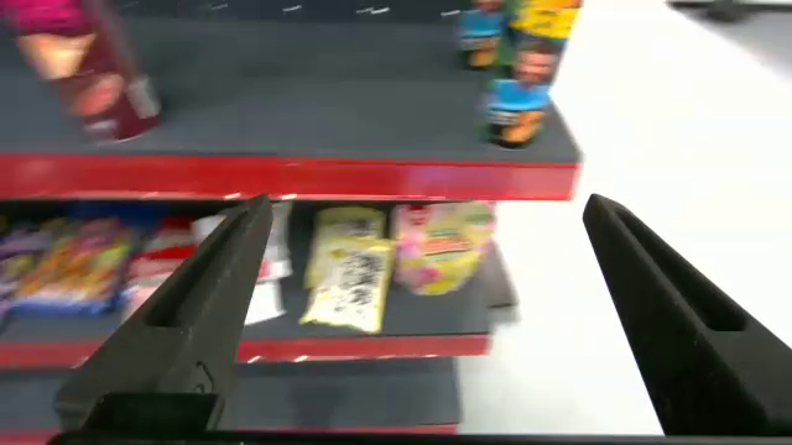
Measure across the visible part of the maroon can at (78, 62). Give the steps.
Physical size ≈ 6.7 cm
Edges: (45, 80), (121, 40)
Size in pixels = √((121 - 45)² + (80 - 40)²) = 86 px
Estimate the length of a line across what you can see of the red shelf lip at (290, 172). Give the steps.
Physical size ≈ 3.7 cm
Edges: (290, 158), (290, 196)
Size in pixels = 196 - 158 = 38 px
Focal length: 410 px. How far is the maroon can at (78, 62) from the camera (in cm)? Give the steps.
Depth = focal length · physical size / size in pixels = 410 · 6.7 / 86 = 31.9 cm
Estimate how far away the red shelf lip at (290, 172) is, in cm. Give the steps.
Depth = focal length · physical size / size in pixels = 410 · 3.7 / 38 = 39.9 cm
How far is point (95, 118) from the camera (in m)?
0.354
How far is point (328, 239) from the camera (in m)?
0.813
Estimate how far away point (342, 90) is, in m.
0.458
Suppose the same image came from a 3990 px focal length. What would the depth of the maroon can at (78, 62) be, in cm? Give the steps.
Depth = focal length · physical size / size in pixels = 3990 · 6.7 / 86 = 310.8 cm
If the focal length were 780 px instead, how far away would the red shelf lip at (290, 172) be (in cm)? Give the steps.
Depth = focal length · physical size / size in pixels = 780 · 3.7 / 38 = 75.9 cm
